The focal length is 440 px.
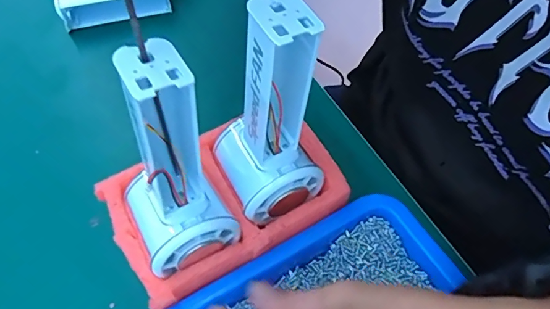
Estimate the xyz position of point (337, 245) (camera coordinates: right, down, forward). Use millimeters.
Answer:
(42, 61, 297)

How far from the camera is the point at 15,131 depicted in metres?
0.358

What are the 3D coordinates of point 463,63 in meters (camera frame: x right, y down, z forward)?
(0.127, -0.061, 0.306)

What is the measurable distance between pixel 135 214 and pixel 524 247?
0.890ft

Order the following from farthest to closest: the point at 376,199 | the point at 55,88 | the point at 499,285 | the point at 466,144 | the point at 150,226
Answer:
the point at 55,88 > the point at 466,144 > the point at 376,199 > the point at 150,226 > the point at 499,285

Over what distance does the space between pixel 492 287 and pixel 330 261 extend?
0.097m

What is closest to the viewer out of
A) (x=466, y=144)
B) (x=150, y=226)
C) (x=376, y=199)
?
(x=150, y=226)

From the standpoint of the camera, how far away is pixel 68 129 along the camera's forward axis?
363mm

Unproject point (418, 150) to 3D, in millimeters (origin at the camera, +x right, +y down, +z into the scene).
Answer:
(121, -3, 378)

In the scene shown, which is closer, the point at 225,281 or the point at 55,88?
the point at 225,281

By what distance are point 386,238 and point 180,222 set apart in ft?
0.456

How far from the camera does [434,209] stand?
1.244 ft

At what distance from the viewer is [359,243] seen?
29.6cm

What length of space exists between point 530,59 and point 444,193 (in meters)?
0.137

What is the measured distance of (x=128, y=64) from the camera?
0.181 meters

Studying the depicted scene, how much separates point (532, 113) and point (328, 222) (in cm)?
14.2

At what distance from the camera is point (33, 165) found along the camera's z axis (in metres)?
0.343

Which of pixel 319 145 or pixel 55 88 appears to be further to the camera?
pixel 55 88

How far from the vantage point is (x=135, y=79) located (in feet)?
0.577

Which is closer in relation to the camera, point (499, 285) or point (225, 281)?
point (499, 285)

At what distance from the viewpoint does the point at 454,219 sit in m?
0.366

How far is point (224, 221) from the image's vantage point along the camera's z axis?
255mm

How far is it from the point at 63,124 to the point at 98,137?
0.032 meters
